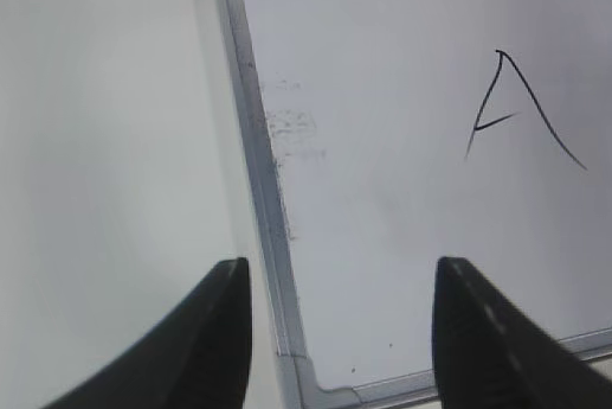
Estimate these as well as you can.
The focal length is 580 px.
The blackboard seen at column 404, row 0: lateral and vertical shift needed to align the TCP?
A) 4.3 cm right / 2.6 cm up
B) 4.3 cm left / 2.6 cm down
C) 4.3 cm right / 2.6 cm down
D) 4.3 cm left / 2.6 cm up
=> A
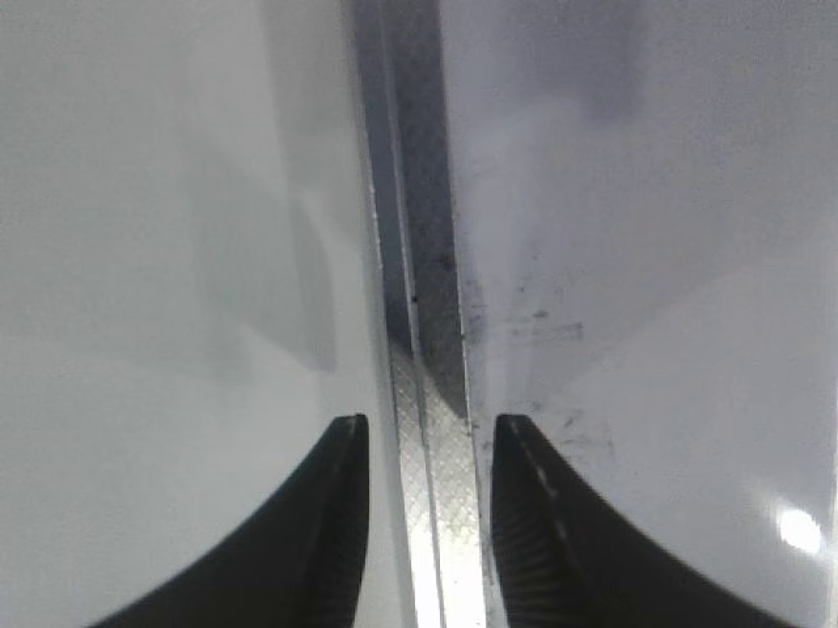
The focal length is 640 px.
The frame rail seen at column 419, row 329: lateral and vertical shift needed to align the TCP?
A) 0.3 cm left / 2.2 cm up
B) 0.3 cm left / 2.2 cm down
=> A
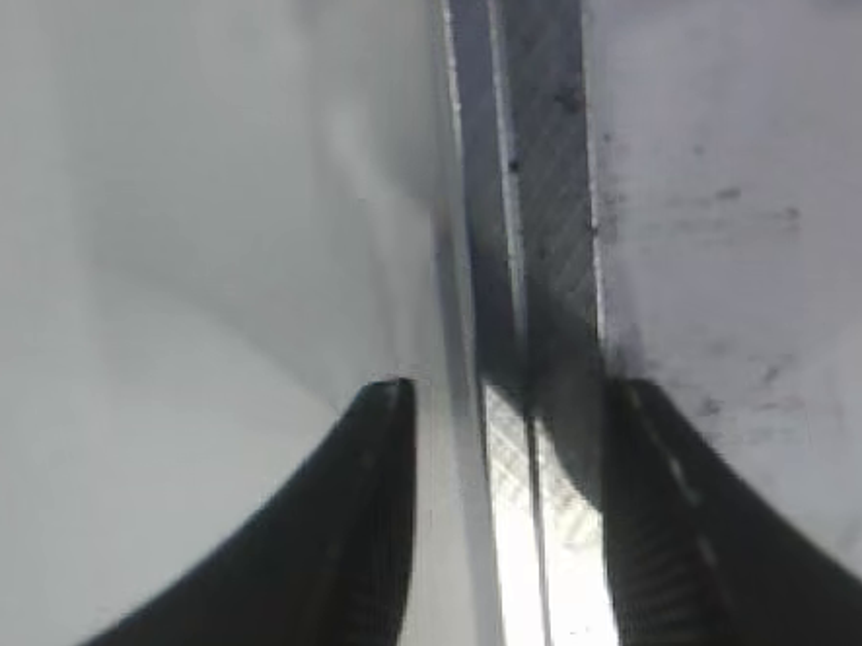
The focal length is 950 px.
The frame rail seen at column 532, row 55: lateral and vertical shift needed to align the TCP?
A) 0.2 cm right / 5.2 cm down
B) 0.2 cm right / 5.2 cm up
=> B
